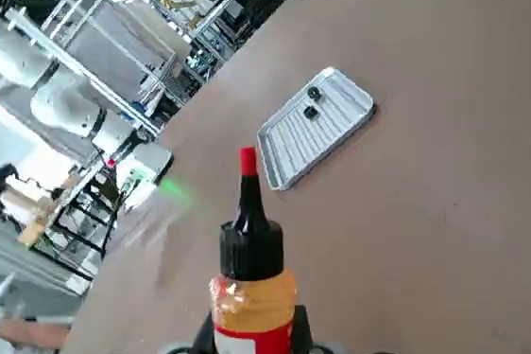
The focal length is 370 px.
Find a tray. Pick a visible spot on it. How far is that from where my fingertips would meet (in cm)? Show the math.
Where the fingertips would meet: at (260, 320), depth ≈ 15.6 cm
Tray: at (329, 132), depth ≈ 55.9 cm
Ahead = object depth - fingertip depth = 55.9 - 15.6 = 40.3 cm
Right of the fingertips ≈ 8.2 cm
Down from the fingertips ≈ -14.6 cm
Straight-line distance = √(ahead² + right² + down²) = √(40.3² + 8.2² + (-14.6)²) = 43.6 cm
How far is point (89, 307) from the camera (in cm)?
85.1
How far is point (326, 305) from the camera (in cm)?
35.8
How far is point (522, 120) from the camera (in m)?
0.331
